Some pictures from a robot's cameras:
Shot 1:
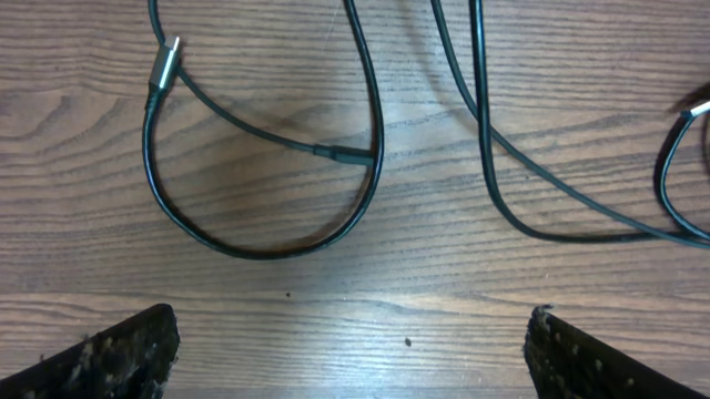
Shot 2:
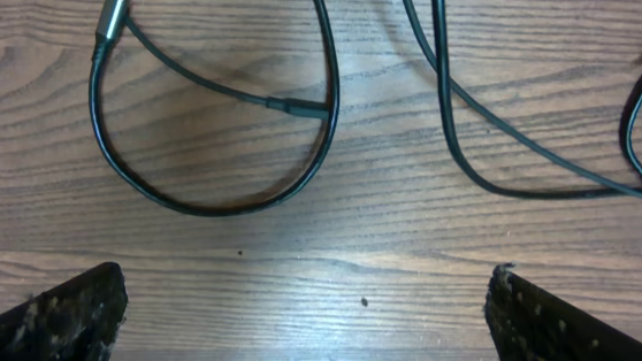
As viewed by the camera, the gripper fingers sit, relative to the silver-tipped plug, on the right.
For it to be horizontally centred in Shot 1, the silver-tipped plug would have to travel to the right.
